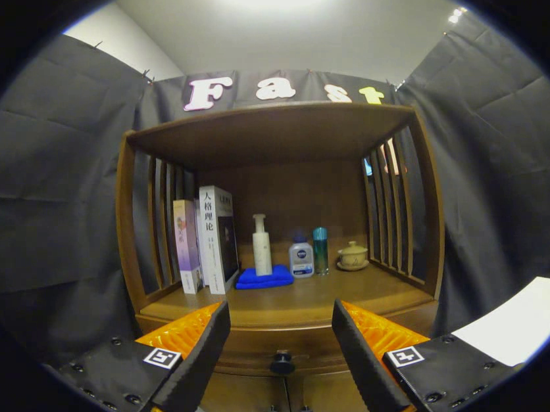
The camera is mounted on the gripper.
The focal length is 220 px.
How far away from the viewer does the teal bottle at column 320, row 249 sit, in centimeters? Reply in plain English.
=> The distance between the lens and the teal bottle at column 320, row 249 is 53.6 cm.
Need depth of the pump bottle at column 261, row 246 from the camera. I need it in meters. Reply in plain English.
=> The pump bottle at column 261, row 246 sits 0.540 m from the camera.
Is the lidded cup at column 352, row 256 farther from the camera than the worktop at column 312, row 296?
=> yes
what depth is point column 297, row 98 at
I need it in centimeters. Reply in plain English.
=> From the lens, point column 297, row 98 is about 116.0 cm away.
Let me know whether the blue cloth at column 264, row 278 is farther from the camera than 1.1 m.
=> no
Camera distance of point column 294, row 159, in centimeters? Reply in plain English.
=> From the viewpoint of this photo, point column 294, row 159 is 62.5 cm away.
